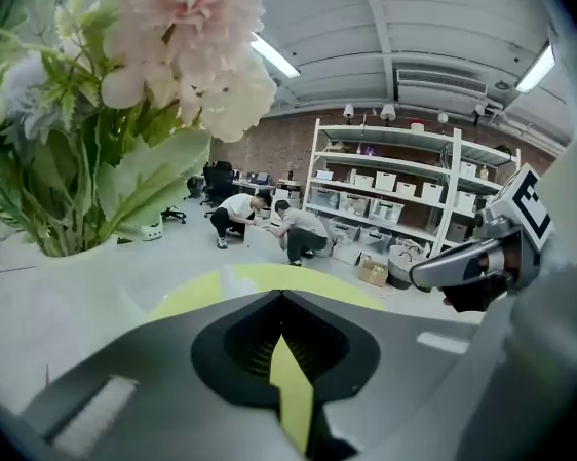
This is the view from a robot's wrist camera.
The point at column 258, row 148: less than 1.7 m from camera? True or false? false
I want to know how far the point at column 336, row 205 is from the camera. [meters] 2.334 m
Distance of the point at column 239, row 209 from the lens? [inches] 75.5 in
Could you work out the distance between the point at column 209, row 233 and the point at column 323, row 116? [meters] 3.083 m
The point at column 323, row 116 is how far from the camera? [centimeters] 266.6 cm
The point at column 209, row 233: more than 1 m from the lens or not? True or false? true
